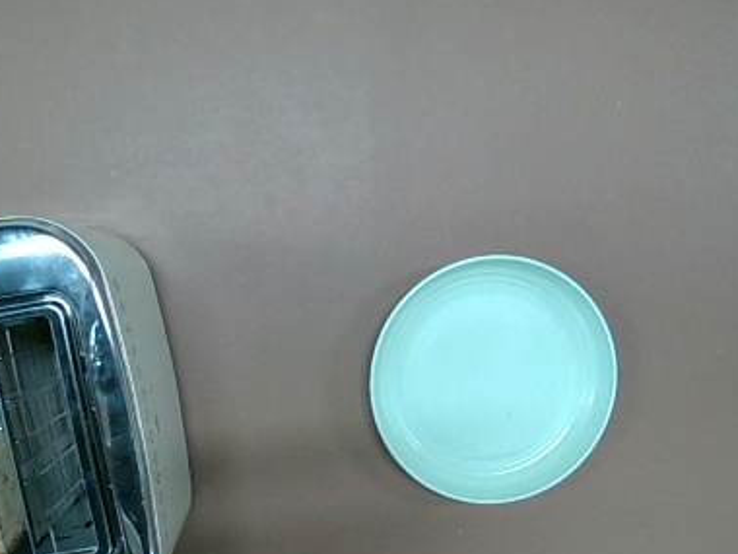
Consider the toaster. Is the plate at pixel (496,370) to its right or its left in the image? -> right
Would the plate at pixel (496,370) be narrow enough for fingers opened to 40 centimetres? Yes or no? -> yes
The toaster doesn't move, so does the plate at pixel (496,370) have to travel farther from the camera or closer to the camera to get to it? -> closer
